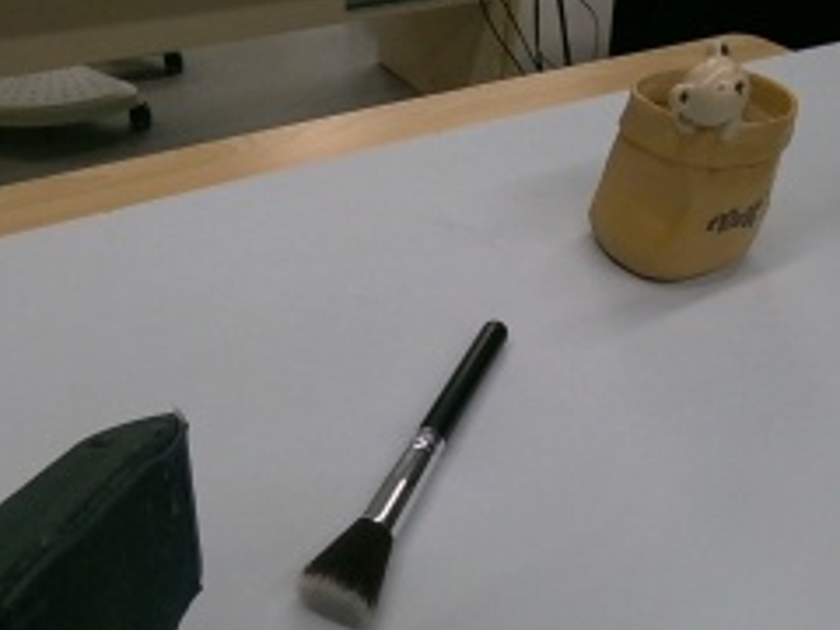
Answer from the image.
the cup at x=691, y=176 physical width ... 7.3cm.
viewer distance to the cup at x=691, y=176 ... 33.0cm.
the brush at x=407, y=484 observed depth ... 26.0cm.
